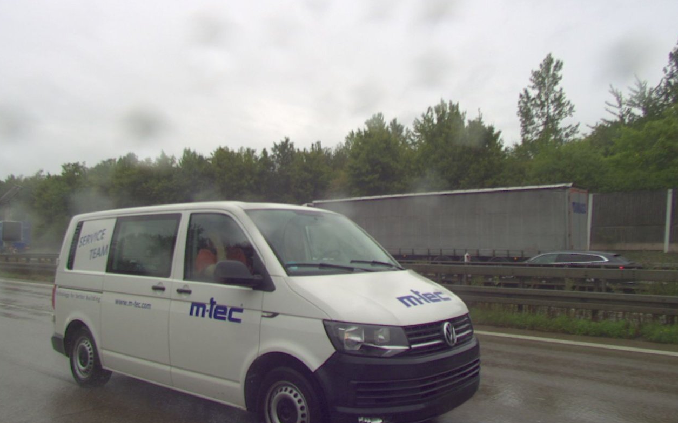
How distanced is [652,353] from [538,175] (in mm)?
28345

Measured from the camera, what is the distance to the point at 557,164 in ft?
114

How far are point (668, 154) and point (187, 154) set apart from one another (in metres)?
53.8

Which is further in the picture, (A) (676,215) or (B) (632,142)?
(B) (632,142)

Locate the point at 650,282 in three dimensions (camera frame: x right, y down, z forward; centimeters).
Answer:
(579, 132, 1041)

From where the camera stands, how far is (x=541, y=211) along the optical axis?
22800 millimetres

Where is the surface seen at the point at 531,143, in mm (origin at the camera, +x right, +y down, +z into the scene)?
(17639, -6019, 51411)

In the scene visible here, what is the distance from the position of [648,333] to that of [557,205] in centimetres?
1414

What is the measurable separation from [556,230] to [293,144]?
1359 inches

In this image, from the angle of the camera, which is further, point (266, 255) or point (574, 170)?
point (574, 170)

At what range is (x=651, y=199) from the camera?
104 feet

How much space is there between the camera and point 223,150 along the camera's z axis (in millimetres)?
61741

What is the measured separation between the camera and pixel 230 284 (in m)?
4.50

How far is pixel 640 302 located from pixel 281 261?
283 inches

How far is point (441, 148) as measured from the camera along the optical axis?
134ft

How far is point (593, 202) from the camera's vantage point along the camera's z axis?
2162 centimetres

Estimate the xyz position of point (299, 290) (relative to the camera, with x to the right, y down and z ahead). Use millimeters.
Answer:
(-367, 691, 4802)

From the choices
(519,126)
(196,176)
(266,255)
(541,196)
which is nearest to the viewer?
(266,255)

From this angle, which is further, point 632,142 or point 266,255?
point 632,142

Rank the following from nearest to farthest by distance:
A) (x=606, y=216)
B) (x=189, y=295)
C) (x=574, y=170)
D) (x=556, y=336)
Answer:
(x=189, y=295) → (x=556, y=336) → (x=606, y=216) → (x=574, y=170)

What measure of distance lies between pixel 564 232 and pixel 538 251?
4.20ft

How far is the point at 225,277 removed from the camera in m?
4.62

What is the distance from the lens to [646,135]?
35.3 metres
